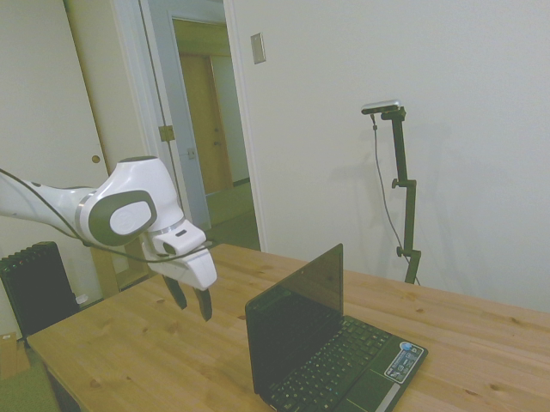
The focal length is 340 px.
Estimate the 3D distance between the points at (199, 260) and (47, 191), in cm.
27.5
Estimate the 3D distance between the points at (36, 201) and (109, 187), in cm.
11.7
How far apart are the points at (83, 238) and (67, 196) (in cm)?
8.2
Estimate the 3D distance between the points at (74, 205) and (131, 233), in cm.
11.1
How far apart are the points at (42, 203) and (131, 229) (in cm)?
15.4
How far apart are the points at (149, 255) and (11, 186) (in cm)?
28.1
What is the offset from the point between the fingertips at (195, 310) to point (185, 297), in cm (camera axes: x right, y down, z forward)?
-2.9, -2.1, 2.5
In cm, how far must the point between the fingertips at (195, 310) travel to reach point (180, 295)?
4.8
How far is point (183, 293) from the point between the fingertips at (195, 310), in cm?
5.0
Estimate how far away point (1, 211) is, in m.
0.502
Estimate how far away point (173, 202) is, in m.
0.625
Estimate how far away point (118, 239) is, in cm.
53.7
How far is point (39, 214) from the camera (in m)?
0.550
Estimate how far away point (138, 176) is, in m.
0.575
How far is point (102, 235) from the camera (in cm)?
52.5
